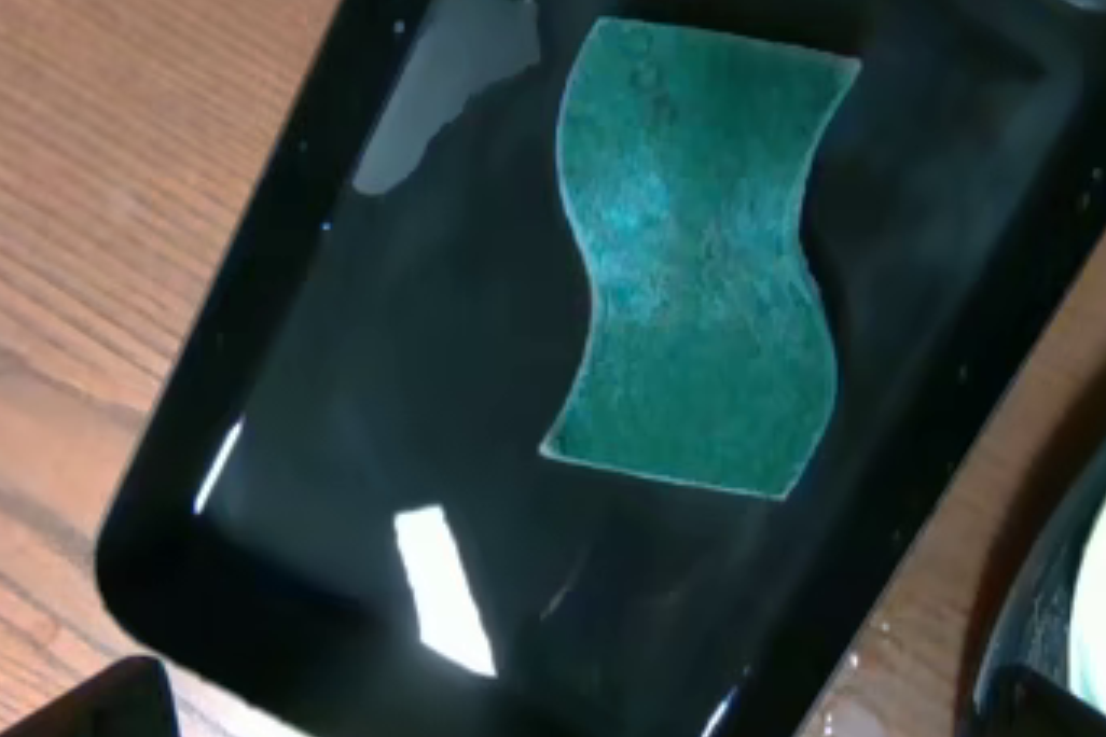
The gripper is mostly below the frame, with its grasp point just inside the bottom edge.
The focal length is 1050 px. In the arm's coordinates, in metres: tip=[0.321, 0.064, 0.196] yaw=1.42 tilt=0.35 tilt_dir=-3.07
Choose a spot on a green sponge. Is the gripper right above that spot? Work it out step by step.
Green sponge: at (700, 108)
Spot straight below the gripper: (630, 389)
Error right in the image ~ 0.018 m
Error up in the image ~ 0.076 m
Image right, in the arm's axes = (cos(yaw), sin(yaw)) = (cos(1.42), sin(1.42)) = (0.150, 0.989)
Image up, in the arm's axes = (-sin(yaw), cos(yaw)) = (-0.989, 0.150)
Move = error right * image right + error up * image up = 0.018 * (0.150, 0.989) + 0.076 * (-0.989, 0.150) = (-0.072, 0.029) m
Goal = tip + move = (0.321, 0.064) + (-0.072, 0.029) = (0.249, 0.093) m
Length of the move = sqrt((-0.072)**2 + 0.029**2) = 0.078 m
Lined up (within 0.02 m)? 0.078 >= 0.02, so no
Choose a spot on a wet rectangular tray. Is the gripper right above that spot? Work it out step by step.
Wet rectangular tray: at (548, 631)
Spot straight below the gripper: (630, 389)
Error right in the image ~ -0.023 m
Error up in the image ~ -0.074 m
Image right, in the arm's axes = (cos(yaw), sin(yaw)) = (cos(1.42), sin(1.42)) = (0.150, 0.989)
Image up, in the arm's axes = (-sin(yaw), cos(yaw)) = (-0.989, 0.150)
Move = error right * image right + error up * image up = -0.023 * (0.150, 0.989) + (-0.074) * (-0.989, 0.150) = (0.070, -0.034) m
Goal = tip + move = (0.321, 0.064) + (0.070, -0.034) = (0.391, 0.030) m
Length of the move = sqrt(0.070**2 + (-0.034)**2) = 0.078 m
Lined up (within 0.02 m)? 0.078 >= 0.02, so no
